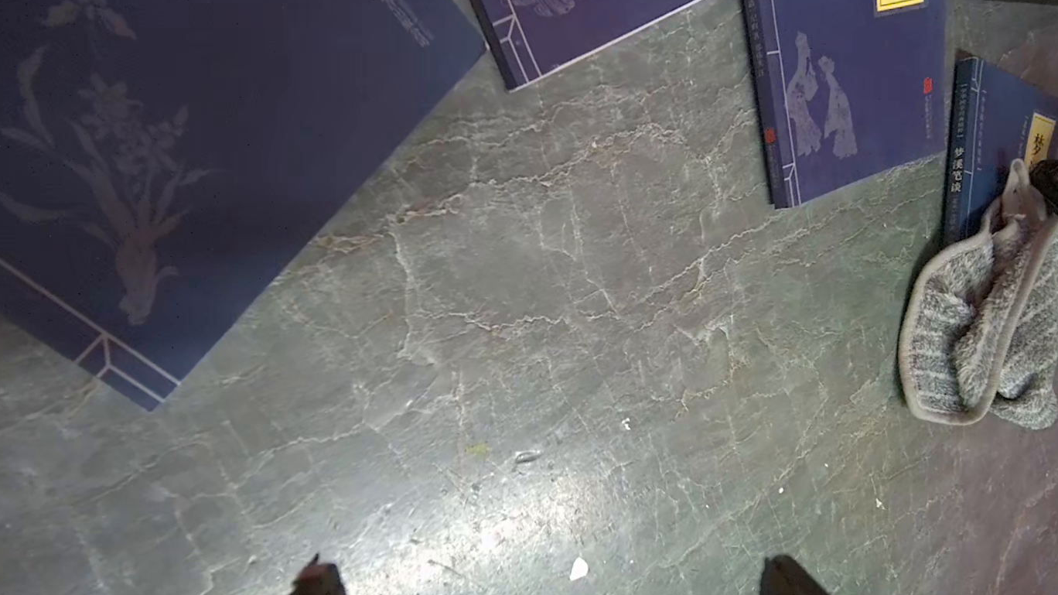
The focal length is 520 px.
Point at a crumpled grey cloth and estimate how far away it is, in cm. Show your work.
Pixel: (982, 319)
Edge pixels: (966, 425), (1028, 173)
Apparent size = √((1028 − 966)² + (425 − 173)²) = 260 px
True size ≈ 17.3 cm
Distance from the camera = focal length × true size ÷ apparent size = 520 × 17.3 ÷ 260 = 34.6 cm
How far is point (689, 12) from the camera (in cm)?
23.1
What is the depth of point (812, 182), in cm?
26.2
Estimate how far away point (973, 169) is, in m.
0.34
